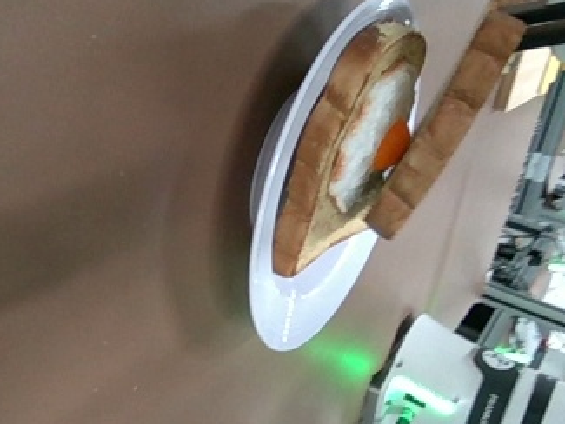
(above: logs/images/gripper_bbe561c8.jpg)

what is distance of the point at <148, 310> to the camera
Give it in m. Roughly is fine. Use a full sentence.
The point at <148, 310> sits 0.32 meters from the camera.
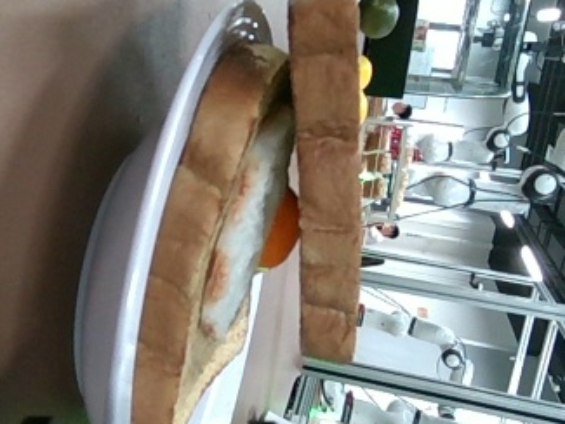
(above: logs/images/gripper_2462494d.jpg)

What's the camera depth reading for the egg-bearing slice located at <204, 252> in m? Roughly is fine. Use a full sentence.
Along the camera's viewing axis, the egg-bearing slice located at <204, 252> is 0.20 meters out.
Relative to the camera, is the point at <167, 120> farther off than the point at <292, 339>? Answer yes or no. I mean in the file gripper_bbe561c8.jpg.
no
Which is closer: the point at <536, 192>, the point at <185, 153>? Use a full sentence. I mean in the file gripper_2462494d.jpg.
Out of the point at <536, 192> and the point at <185, 153>, closest to the camera is the point at <185, 153>.
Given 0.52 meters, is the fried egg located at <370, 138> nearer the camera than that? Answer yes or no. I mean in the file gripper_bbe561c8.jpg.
yes
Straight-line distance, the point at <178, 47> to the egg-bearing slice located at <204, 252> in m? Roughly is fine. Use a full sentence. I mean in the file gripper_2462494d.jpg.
The distance separating the point at <178, 47> and the egg-bearing slice located at <204, 252> is roughly 0.11 meters.
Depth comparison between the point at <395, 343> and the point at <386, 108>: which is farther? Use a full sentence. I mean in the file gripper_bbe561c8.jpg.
Comparing the point at <395, 343> with the point at <386, 108>, the object at greater depth is the point at <395, 343>.
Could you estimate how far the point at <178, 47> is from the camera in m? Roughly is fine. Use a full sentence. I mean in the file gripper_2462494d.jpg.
The camera is separated from the point at <178, 47> by 0.27 meters.
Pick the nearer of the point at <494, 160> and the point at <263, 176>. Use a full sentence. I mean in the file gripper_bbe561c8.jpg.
Comparing how far the point at <494, 160> and the point at <263, 176> are from the camera, the nearer is the point at <263, 176>.
